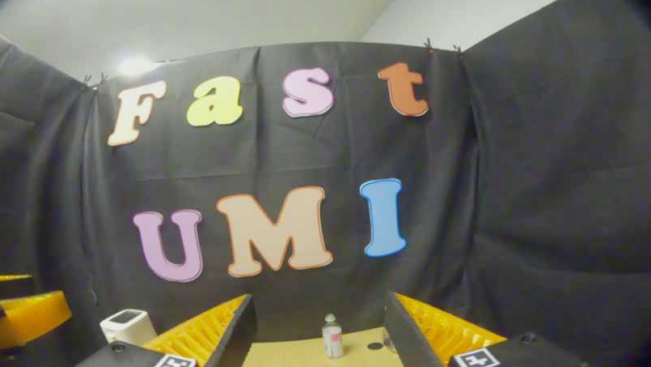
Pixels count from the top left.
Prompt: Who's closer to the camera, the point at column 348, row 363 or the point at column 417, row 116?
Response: The point at column 348, row 363

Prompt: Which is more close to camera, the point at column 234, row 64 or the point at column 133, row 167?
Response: The point at column 133, row 167

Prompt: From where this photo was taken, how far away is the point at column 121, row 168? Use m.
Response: Around 0.737 metres

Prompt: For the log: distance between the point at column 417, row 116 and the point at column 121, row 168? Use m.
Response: Around 1.209 metres

